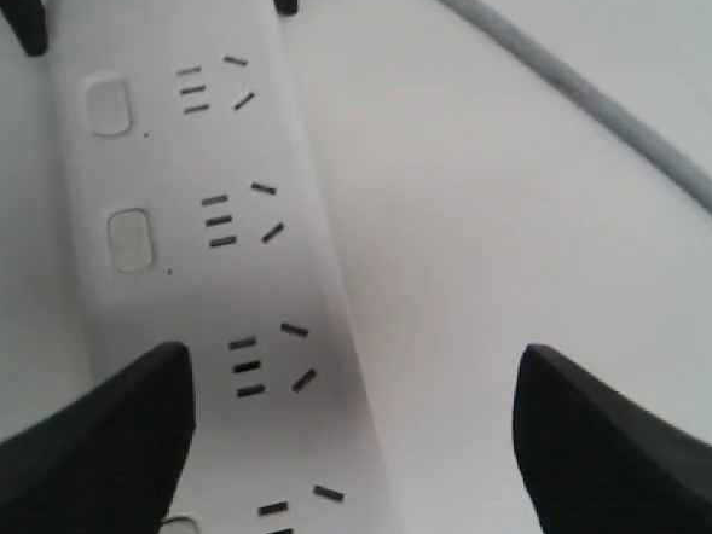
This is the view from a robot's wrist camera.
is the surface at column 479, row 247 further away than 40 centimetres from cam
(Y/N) N.
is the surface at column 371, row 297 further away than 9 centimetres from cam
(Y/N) Y.
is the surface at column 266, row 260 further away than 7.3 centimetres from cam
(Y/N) Y.
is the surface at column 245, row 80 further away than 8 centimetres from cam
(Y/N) Y.
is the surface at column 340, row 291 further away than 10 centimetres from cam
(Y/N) Y.
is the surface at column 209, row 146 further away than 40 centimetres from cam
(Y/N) N.
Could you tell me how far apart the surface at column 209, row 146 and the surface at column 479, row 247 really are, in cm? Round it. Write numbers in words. Nine centimetres.
